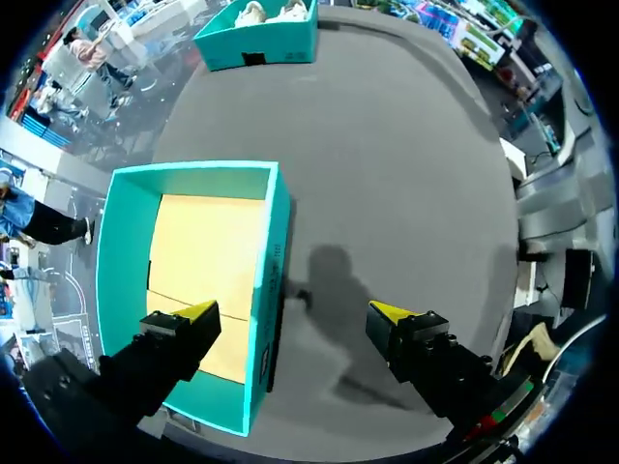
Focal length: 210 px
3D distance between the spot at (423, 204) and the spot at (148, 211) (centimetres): 54.1
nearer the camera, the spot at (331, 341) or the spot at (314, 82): spot at (331, 341)
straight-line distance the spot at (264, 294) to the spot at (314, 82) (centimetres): 46.5
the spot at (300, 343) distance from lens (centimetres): 31.6
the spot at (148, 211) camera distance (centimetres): 32.5
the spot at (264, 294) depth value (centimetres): 21.4
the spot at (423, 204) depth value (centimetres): 34.2
